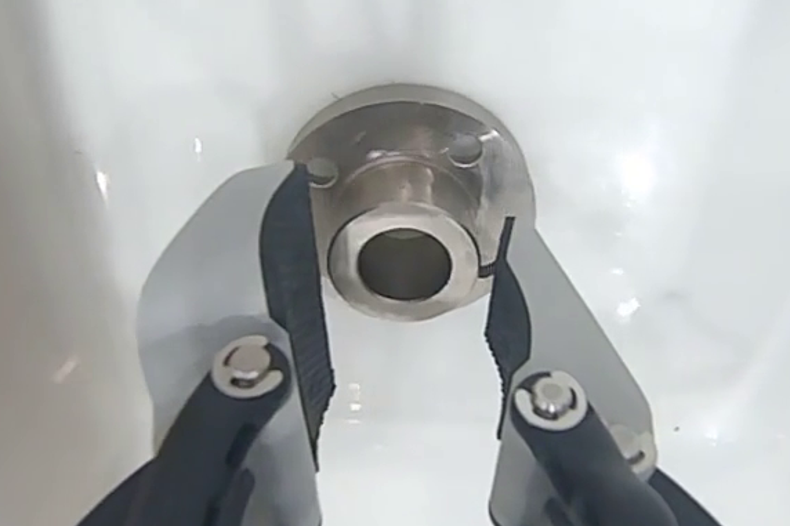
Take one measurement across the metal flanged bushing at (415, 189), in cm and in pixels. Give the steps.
True size: about 4.6 cm
Endpoints: (386, 87), (450, 309)
Size in the image = sqrt((450 - 386)^2 + (309 - 87)^2) = 231 px
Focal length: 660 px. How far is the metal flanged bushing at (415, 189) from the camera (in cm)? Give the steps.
Distance from the camera = focal length * true size / size in the image = 660 * 4.6 / 231 = 13.1 cm
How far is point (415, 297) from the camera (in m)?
0.135
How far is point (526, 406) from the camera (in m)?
0.088
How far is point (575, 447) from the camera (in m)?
0.083
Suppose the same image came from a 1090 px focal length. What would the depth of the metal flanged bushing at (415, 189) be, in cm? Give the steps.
Distance from the camera = focal length * true size / size in the image = 1090 * 4.6 / 231 = 21.7 cm
